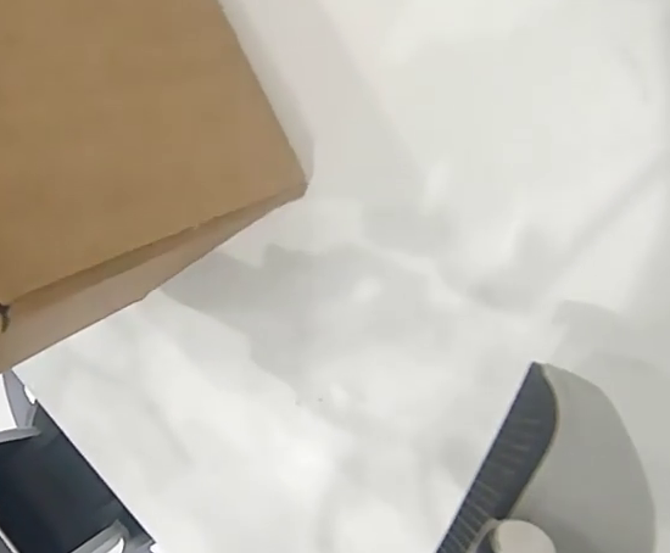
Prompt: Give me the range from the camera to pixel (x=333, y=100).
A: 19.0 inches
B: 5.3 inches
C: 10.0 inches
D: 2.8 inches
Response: B

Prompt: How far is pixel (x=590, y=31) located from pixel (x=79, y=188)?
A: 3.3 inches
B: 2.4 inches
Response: A

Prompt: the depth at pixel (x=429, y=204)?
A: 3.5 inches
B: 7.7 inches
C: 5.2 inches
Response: C

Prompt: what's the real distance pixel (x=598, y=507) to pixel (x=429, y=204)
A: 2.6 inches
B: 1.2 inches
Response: A

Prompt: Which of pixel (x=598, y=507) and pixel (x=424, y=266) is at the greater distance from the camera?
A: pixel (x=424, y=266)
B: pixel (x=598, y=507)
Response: A

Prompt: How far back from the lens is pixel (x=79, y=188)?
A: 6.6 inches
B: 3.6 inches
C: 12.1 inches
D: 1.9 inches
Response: B

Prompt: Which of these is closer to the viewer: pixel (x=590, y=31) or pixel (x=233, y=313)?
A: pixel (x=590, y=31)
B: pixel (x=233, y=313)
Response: A

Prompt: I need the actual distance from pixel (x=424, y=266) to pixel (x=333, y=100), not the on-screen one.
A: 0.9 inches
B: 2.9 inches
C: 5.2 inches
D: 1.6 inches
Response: D

